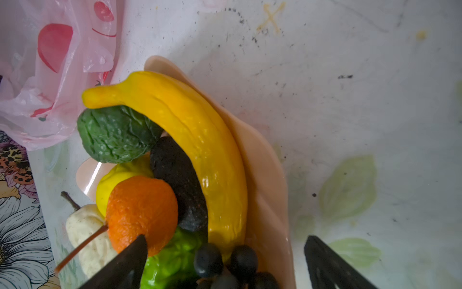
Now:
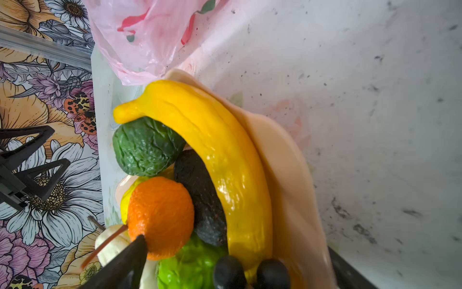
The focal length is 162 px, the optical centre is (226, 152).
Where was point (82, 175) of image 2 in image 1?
[23, 227]
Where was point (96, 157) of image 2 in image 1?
[37, 205]
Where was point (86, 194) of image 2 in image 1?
[30, 246]
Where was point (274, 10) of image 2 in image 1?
[128, 71]
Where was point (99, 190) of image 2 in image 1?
[46, 237]
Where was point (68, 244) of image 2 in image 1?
out of view
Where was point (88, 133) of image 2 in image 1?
[24, 184]
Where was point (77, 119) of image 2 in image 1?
[9, 172]
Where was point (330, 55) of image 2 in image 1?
hidden
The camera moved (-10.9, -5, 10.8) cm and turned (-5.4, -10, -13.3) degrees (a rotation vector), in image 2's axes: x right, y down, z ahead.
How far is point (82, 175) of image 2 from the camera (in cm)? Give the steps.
In image 1: (23, 227)
Lens distortion: small, but non-square pixels can throw off triangulation
Estimated depth ~ 58.3 cm
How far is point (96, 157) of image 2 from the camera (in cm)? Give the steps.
In image 1: (37, 205)
Lens distortion: small, but non-square pixels can throw off triangulation
Estimated depth ~ 61.9 cm
